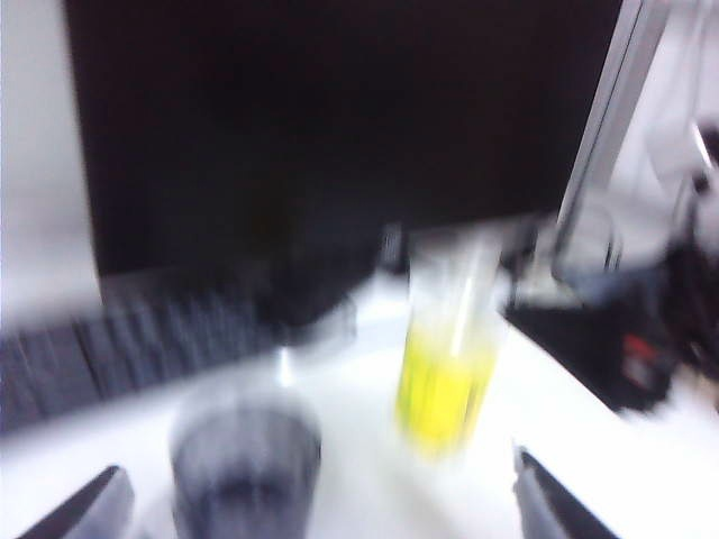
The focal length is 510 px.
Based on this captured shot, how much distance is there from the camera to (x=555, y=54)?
0.51 m

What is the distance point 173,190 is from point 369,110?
17.1 centimetres

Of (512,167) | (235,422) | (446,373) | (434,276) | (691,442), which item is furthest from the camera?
(434,276)

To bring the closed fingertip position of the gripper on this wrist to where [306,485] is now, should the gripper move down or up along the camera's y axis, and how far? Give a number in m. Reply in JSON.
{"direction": "down", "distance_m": 0.067}

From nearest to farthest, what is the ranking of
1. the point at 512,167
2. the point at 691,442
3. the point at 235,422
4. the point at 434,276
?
the point at 235,422 < the point at 691,442 < the point at 512,167 < the point at 434,276

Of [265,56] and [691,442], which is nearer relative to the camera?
[265,56]

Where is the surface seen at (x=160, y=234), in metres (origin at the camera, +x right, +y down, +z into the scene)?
(-0.160, -0.028, 0.392)

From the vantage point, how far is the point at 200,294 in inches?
18.78

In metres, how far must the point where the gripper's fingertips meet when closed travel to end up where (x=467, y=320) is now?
0.26

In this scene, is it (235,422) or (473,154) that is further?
(473,154)

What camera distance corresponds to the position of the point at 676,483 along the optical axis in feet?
1.33

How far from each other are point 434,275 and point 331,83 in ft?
1.00

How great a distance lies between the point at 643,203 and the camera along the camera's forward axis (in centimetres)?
77.4

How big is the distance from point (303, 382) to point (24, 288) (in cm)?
24.9

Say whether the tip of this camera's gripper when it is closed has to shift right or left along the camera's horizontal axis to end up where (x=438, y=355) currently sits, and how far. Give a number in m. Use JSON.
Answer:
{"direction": "right", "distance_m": 0.057}

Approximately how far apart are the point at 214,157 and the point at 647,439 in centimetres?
43.0

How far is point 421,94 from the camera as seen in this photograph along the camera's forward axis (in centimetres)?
45.1

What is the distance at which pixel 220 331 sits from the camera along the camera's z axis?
17.15 inches

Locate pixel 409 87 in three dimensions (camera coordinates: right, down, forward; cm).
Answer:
(3.5, -15.8, 43.9)

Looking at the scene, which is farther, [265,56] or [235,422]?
[265,56]

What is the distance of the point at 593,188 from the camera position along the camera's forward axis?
0.83 m

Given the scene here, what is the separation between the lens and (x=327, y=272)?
53.9 cm

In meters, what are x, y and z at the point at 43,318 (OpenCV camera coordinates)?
(-0.267, 0.039, 0.419)

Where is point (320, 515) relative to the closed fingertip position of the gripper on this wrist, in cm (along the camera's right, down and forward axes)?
(-2.2, 12.2, 23.9)

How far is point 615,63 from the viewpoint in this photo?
76.3 cm

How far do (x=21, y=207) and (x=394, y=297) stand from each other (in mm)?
359

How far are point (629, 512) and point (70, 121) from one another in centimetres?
52.0
